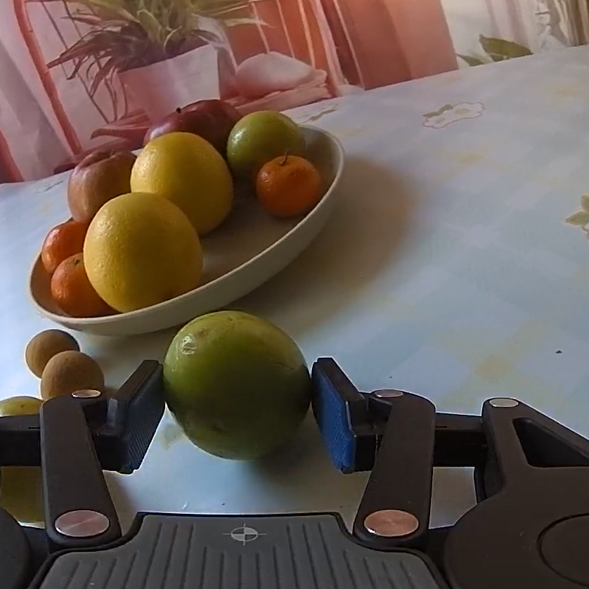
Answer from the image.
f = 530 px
Is the green fruit located at <238, 385> too big across to fit between gripper fingers set to 2cm?
yes
The green fruit located at <238, 385> stays put while the beige bowl located at <319, 213> is moved to it. Is that move closer to the camera or farther from the camera?
closer
Judging by the image, which way, down or up, should the green fruit located at <238, 385> go to reach the beige bowl located at <319, 213>?
up
